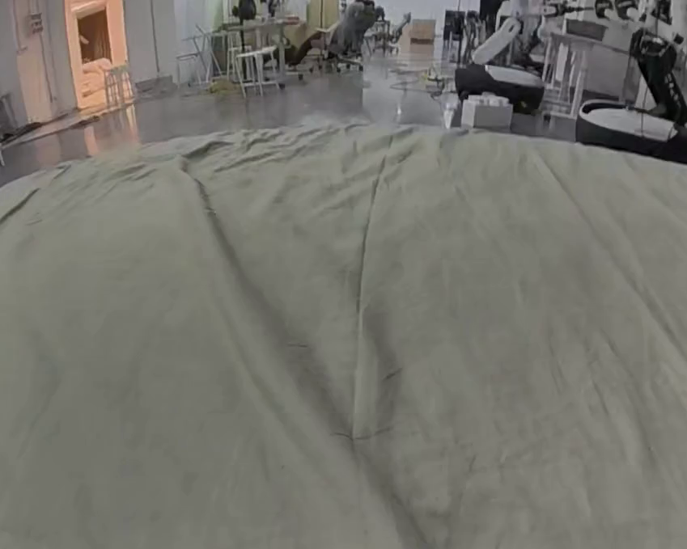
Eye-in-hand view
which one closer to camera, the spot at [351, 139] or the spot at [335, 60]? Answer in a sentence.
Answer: That's the spot at [351, 139].
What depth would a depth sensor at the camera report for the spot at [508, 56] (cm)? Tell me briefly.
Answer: Around 354.4 cm.
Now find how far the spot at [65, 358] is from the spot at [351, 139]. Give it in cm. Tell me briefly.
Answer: About 50.9 cm, straight-line.
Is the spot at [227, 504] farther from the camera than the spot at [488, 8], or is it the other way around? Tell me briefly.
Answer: the spot at [488, 8]
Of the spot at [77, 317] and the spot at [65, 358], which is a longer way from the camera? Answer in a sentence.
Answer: That's the spot at [77, 317].
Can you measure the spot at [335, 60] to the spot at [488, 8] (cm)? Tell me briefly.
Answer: roughly 276.4 cm
